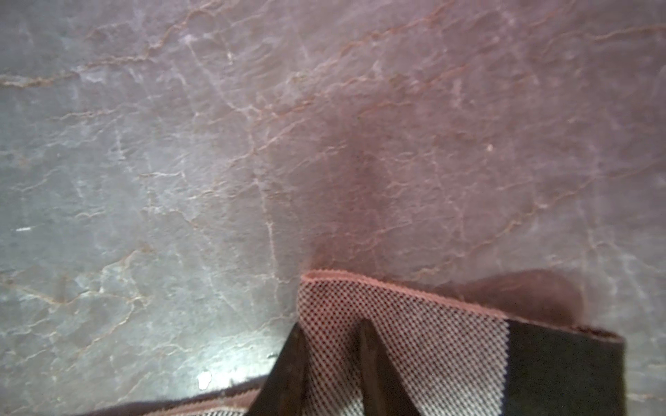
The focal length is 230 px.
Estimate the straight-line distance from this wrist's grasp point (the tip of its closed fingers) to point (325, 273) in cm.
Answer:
2.5

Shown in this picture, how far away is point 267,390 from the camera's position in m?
0.063

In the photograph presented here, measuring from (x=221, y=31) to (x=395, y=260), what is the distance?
0.378 ft

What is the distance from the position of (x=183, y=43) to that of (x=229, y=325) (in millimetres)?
114

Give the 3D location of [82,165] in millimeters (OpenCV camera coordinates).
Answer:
(-108, -16, 101)

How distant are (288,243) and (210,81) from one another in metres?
0.071

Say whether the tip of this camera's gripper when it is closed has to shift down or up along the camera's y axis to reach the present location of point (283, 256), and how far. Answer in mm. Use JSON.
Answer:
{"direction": "up", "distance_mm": 31}

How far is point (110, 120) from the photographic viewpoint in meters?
0.100

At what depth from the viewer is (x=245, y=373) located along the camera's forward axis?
102 millimetres

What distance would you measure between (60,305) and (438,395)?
0.163 meters

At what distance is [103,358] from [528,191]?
0.638 feet

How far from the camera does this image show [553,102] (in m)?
0.093

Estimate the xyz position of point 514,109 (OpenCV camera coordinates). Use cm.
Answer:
(7.4, -3.6, 9.3)

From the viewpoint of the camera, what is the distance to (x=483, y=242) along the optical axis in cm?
9.6

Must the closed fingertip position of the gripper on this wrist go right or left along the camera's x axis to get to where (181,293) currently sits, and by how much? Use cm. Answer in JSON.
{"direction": "left", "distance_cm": 6.5}

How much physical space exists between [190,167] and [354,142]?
0.231 ft

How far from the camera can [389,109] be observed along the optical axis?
9.6 centimetres

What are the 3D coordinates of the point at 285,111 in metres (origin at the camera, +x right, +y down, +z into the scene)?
(-0.018, -0.036, 0.097)

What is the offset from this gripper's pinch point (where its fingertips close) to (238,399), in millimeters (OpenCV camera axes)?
(-40, 28, 6)

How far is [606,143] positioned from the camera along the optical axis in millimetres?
92

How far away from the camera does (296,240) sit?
9.9cm

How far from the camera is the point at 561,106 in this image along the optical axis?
93 millimetres
